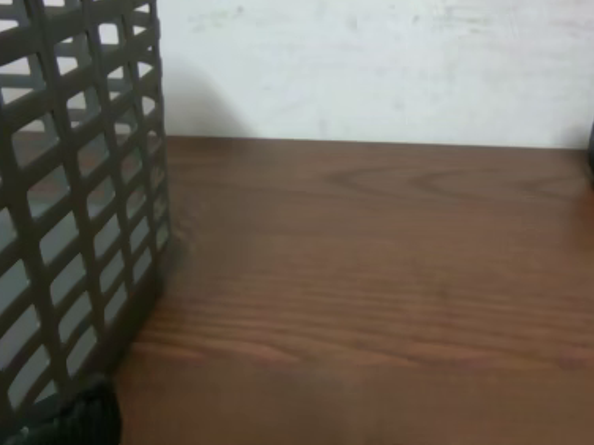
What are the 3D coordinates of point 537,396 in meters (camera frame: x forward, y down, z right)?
(0.290, 0.105, 0.144)

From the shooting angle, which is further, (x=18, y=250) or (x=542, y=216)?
(x=542, y=216)

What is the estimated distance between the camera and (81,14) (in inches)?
9.09

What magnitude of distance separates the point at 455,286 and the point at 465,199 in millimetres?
138

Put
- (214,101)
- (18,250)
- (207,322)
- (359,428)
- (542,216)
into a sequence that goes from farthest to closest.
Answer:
(214,101), (542,216), (207,322), (359,428), (18,250)

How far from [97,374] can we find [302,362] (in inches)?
4.66

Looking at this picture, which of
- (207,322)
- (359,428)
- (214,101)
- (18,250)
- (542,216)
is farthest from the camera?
(214,101)

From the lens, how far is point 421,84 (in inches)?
22.21

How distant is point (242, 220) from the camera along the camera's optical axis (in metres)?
0.480

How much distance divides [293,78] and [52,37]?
0.392m

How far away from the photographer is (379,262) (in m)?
0.411

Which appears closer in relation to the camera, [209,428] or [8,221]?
[8,221]

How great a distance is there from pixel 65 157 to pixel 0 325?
0.237 feet

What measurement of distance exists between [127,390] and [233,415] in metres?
0.070

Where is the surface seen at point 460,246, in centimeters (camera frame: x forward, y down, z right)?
(42.2, 2.1, 13.9)

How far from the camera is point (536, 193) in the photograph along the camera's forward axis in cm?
49.1

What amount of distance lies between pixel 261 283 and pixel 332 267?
57 millimetres

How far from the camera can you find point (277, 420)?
0.965ft

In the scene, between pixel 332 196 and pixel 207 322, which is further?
pixel 332 196

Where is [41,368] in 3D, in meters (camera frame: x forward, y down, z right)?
(0.242, 0.065, -0.112)

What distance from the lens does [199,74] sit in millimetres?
598

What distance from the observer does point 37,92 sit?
0.684 ft

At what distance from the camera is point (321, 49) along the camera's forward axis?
561mm
